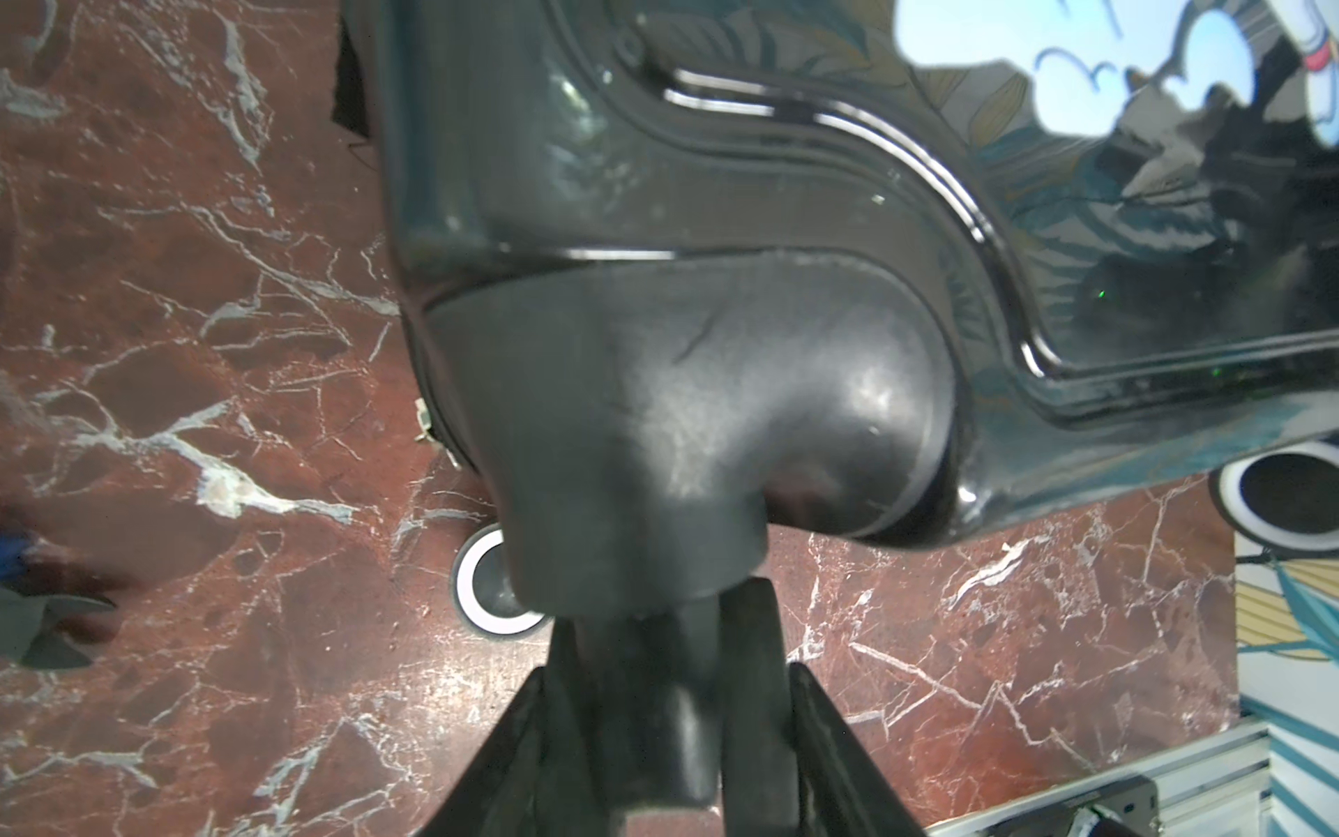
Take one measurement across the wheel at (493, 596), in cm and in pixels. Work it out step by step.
True size ≈ 5.6 cm
Edges: (465, 543), (515, 637)
Size in the image = √((515 - 465)² + (637 - 543)²) = 106 px
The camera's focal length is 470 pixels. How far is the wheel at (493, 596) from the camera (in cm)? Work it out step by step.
Depth = focal length · true size / size in the image = 470 · 5.6 / 106 = 24.8 cm
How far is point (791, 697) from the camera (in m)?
0.08
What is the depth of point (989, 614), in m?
0.39
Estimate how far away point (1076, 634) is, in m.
0.43
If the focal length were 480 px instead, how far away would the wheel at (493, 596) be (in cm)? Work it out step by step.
Depth = focal length · true size / size in the image = 480 · 5.6 / 106 = 25.4 cm
